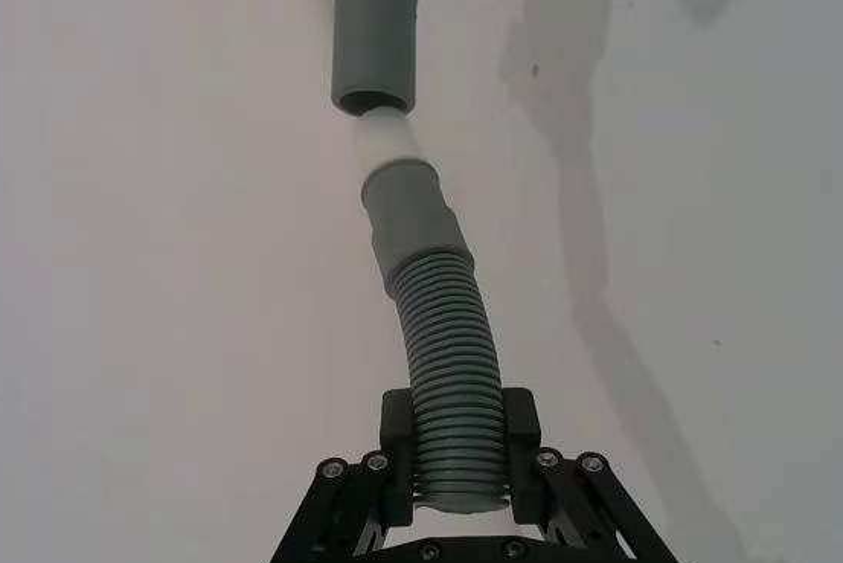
The ribbed hose located at x=453, y=369 is approximately 2.4 cm in width.
Measured along its longest side, the ribbed hose located at x=453, y=369 is about 7.3 cm.
